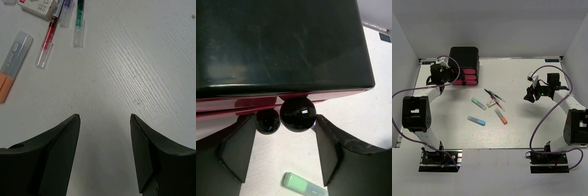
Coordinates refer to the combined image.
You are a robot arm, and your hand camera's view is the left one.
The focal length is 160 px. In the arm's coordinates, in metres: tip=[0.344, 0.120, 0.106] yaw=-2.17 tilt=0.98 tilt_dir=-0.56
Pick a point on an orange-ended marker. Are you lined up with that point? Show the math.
Orange-ended marker: pixel (9, 67)
Where the gripper would land if lowered vertically: (111, 117)
Error right in the image ≈ -0.158 m
Error up in the image ≈ 0.075 m
Image right, in the arm's axes = (cos(yaw), sin(yaw)) = (cos(-2.17), sin(-2.17)) = (-0.564, -0.826)
Image up, in the arm's axes = (-sin(yaw), cos(yaw)) = (0.826, -0.564)
Move = error right × image right + error up × image up = -0.158 × (-0.564, -0.826) + 0.075 × (0.826, -0.564) = (0.151, 0.088) m
Target = tip + move = (0.344, 0.120) + (0.151, 0.088) = (0.495, 0.208) m
Distance to move = √(0.151² + 0.088²) = 0.175 m
Lined up (within 0.02 m)? 0.175 ≥ 0.02, so no
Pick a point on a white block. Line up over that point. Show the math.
White block: pixel (36, 8)
Where the gripper would land if lowered vertically: (111, 117)
Error right in the image ≈ -0.117 m
Error up in the image ≈ 0.168 m
Image right, in the arm's axes = (cos(yaw), sin(yaw)) = (cos(-2.17), sin(-2.17)) = (-0.564, -0.826)
Image up, in the arm's axes = (-sin(yaw), cos(yaw)) = (0.826, -0.564)
Move = error right × image right + error up × image up = -0.117 × (-0.564, -0.826) + 0.168 × (0.826, -0.564) = (0.205, 0.002) m
Target = tip + move = (0.344, 0.120) + (0.205, 0.002) = (0.549, 0.122) m
Distance to move = √(0.205² + 0.002²) = 0.205 m
Already lined up (within 0.02 m)? 0.205 ≥ 0.02, so no
